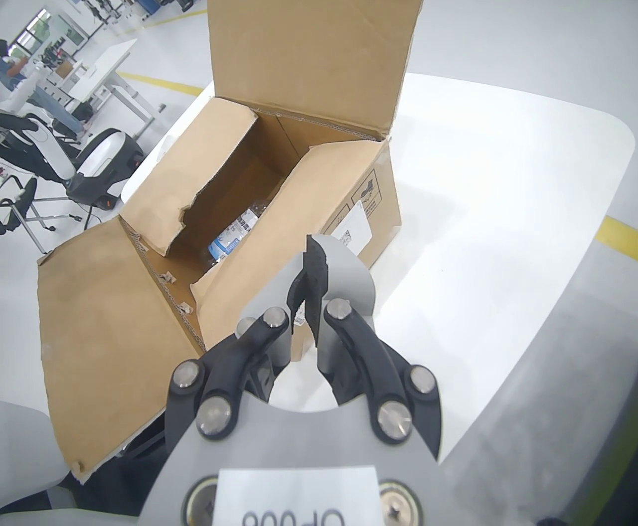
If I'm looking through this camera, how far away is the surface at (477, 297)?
Depth: 0.263 m.
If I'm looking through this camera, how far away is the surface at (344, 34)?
Depth: 0.199 m.
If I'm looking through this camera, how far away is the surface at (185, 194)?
Depth: 0.312 m.
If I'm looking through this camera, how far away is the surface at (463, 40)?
Depth: 1.160 m.
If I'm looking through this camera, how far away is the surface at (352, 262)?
Depth: 0.101 m.
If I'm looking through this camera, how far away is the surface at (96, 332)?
Depth: 0.216 m.
